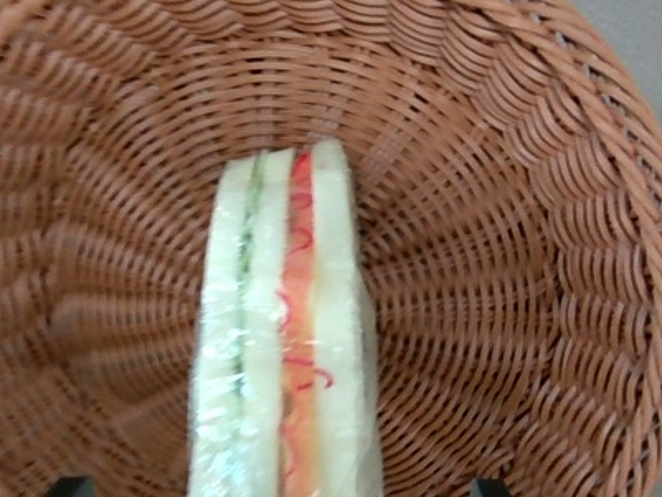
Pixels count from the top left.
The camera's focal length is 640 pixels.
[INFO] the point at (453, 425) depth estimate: 272 mm.
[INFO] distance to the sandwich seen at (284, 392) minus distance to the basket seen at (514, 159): -56 mm.
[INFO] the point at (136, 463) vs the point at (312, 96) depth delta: 51 mm.
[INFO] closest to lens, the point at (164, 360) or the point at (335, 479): The point at (335, 479).
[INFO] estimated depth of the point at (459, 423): 272 mm.
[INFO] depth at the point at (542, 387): 263 mm.
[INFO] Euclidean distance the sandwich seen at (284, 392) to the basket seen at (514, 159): 126 mm.
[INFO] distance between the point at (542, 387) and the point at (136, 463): 190 mm.
